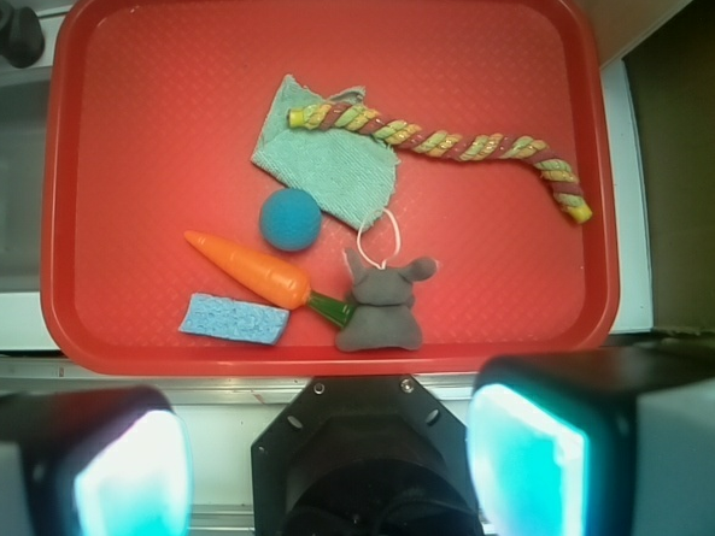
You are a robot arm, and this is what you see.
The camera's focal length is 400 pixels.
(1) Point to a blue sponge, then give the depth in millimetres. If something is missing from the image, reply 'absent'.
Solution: [234, 319], 263 millimeters
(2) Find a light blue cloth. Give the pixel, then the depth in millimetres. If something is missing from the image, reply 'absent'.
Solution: [326, 162], 282 millimeters
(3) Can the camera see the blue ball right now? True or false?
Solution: true
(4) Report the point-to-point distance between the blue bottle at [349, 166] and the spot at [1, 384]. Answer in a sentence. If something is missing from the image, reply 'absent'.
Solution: absent
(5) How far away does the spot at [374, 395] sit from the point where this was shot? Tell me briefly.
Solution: About 268 millimeters from the camera.
